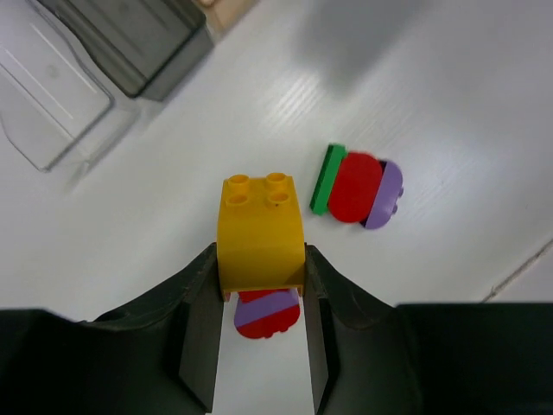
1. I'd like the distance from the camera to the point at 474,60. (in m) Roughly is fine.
0.30
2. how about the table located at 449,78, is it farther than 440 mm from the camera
No
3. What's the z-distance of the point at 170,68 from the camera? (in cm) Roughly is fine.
25
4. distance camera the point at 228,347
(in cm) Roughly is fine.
35
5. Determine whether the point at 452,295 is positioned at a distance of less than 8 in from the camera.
No
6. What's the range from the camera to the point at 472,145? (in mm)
316
